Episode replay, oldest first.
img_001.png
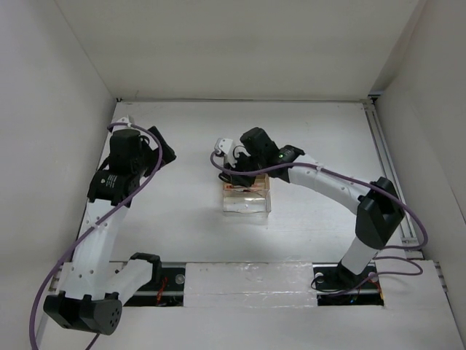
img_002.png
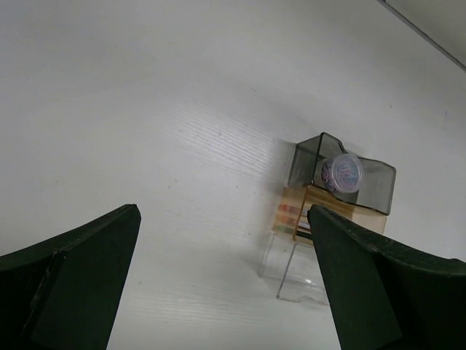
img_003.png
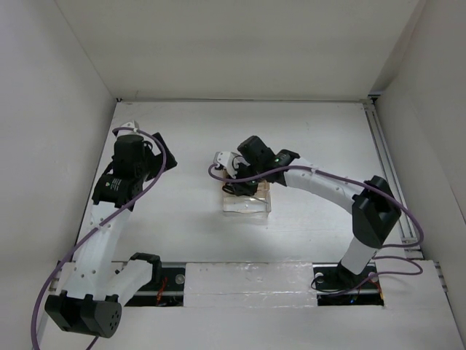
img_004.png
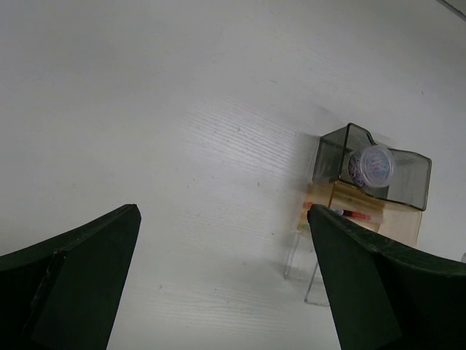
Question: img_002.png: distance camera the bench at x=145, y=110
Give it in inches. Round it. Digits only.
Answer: 14

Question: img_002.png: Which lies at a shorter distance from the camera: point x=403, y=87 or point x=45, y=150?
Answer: point x=45, y=150

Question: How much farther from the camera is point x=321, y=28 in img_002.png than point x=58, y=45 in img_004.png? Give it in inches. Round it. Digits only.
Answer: 6

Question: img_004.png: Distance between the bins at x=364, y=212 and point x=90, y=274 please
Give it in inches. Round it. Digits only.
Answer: 17

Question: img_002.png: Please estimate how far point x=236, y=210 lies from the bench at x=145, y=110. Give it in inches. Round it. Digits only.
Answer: 7

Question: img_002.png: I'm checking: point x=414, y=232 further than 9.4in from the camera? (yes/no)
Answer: yes

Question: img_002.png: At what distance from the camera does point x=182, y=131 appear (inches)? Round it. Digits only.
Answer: 15

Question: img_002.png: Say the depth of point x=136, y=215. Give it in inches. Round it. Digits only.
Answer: 6

